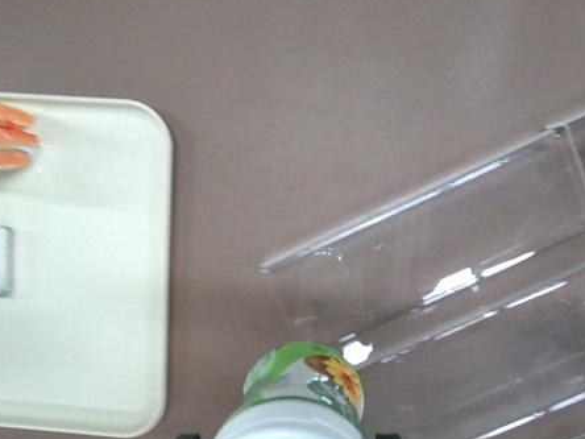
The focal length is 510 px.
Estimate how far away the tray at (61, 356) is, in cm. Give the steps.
Real size: about 27.0 cm
Edges: (27, 428), (36, 96)
Size in pixels = sqrt((36 - 27)^2 + (428 - 96)^2) = 332 px
Depth = focal length * real size / size in pixels = 510 * 27.0 / 332 = 41.5 cm
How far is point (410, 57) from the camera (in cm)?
37.7
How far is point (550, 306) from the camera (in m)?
0.391
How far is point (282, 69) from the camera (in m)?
0.383
